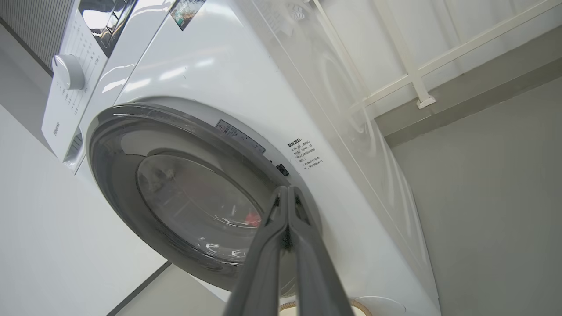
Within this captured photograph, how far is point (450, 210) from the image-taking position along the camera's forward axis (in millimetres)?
626

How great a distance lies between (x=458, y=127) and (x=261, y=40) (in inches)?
39.57

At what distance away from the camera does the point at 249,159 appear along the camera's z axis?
27.0 cm

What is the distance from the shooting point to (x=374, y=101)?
1159mm

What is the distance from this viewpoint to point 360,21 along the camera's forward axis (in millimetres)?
1009

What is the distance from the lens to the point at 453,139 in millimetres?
845

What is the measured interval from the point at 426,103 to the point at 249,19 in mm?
1086

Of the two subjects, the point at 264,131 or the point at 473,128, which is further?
the point at 473,128

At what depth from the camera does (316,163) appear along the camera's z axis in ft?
0.988

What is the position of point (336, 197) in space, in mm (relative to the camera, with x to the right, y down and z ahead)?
(84, 34, 324)

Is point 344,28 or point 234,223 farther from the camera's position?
point 344,28

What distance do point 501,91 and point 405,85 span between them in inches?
15.29

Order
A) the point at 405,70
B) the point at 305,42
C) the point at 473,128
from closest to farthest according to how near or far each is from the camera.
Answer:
the point at 305,42
the point at 473,128
the point at 405,70

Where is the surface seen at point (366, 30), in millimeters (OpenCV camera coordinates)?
(419, -698, 1019)

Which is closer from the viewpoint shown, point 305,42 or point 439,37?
point 305,42

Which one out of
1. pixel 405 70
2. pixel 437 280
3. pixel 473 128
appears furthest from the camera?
pixel 405 70

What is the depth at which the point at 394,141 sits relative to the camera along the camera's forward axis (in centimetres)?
105.5

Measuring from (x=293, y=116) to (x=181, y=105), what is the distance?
168 millimetres

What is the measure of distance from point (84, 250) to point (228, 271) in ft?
5.674

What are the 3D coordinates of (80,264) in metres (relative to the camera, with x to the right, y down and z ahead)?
(-1.511, 0.678, 1.566)

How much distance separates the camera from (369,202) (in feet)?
1.035

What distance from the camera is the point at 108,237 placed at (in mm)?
1612

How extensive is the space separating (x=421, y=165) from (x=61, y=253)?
2.350 metres
